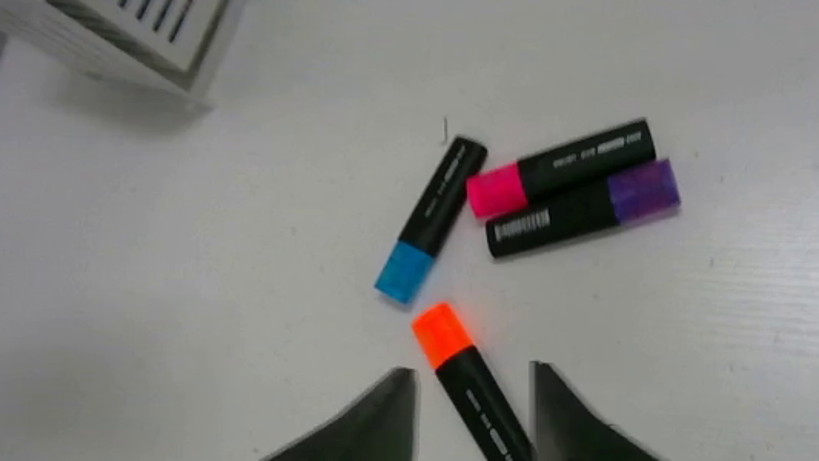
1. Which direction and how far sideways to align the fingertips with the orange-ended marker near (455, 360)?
left 0.6 inches
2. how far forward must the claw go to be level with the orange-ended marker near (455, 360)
about 4.1 inches
